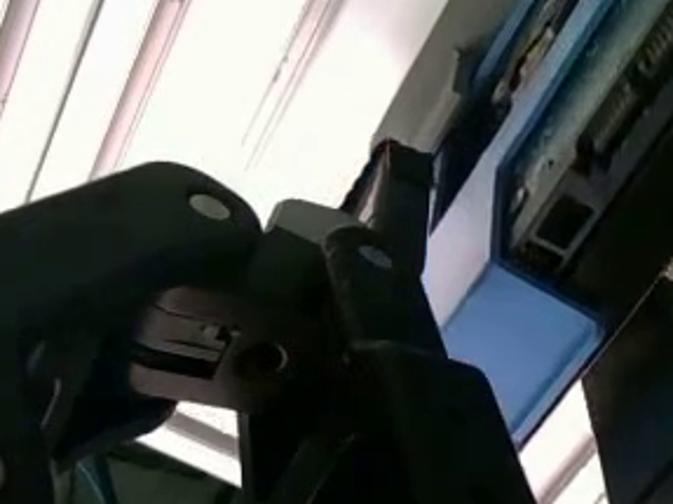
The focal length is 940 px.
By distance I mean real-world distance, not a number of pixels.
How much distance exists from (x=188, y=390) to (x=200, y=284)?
12mm

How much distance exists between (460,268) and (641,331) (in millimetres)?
31

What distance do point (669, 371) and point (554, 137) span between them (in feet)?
0.14

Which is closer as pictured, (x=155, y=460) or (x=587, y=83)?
(x=587, y=83)

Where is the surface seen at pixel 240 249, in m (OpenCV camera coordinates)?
(-0.010, 0.000, 0.104)

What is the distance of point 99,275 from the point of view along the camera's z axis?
0.09m

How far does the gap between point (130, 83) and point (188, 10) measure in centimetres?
3.2

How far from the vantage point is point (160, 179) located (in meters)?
0.11

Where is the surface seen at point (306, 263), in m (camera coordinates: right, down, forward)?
(-0.003, 0.001, 0.110)

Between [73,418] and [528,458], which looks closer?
[73,418]

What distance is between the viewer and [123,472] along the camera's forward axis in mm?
1471

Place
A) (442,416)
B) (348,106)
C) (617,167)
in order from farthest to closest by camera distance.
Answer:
(348,106) > (617,167) > (442,416)

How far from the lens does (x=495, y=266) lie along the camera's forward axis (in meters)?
0.14

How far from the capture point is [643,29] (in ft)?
0.43

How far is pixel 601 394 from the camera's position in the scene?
146 millimetres

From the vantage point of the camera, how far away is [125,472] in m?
1.47

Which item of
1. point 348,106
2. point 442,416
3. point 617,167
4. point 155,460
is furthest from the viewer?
point 155,460

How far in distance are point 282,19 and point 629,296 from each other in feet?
0.59

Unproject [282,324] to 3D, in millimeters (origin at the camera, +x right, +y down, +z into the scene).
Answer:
(-6, 8, 103)

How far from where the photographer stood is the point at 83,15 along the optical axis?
30.3cm

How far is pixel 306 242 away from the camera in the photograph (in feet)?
0.37

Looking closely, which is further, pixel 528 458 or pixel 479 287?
pixel 528 458

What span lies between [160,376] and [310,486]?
0.02 meters
